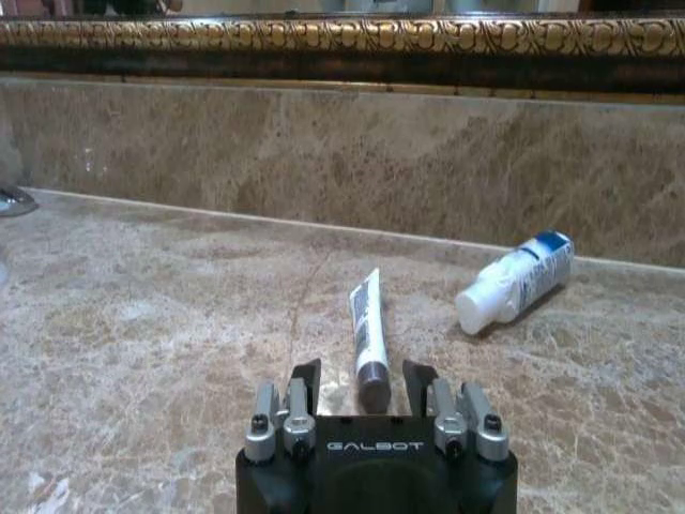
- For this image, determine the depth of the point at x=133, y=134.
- 46.6cm.
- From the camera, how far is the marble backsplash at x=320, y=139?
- 40.6cm.
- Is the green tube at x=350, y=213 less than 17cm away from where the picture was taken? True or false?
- Green tube not visible.
